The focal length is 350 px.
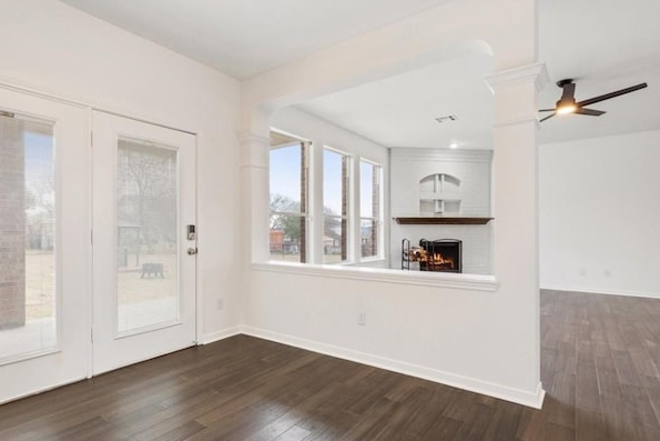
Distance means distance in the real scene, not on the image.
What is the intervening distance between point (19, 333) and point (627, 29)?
198 inches

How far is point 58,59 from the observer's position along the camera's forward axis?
250cm

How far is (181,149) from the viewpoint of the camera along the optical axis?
326 centimetres

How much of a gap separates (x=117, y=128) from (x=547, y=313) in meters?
5.33

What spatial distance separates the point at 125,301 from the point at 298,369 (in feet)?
4.98

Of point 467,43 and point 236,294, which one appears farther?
point 236,294

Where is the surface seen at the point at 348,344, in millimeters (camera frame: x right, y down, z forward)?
(164, 1081, 3044)

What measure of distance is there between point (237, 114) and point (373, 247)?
4.04m

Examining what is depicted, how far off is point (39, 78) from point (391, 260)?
242 inches

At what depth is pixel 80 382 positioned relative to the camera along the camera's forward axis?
8.33 feet

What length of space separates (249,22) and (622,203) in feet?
21.9

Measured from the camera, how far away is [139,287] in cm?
296

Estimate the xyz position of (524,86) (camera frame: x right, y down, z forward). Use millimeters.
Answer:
(1236, -854, 2238)

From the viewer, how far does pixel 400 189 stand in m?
7.31

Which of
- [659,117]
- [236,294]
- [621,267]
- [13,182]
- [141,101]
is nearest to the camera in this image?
[13,182]

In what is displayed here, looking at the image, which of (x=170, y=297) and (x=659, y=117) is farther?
(x=659, y=117)

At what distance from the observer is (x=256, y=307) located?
369 centimetres

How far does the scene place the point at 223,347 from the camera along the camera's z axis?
10.9ft

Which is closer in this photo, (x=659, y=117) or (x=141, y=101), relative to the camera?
(x=141, y=101)

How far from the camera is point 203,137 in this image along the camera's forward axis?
345 cm

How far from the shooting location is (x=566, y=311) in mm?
4796

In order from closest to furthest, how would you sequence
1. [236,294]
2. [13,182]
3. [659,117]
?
[13,182] < [236,294] < [659,117]

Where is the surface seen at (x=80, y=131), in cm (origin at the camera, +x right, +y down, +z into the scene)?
(-185, -66, 260)
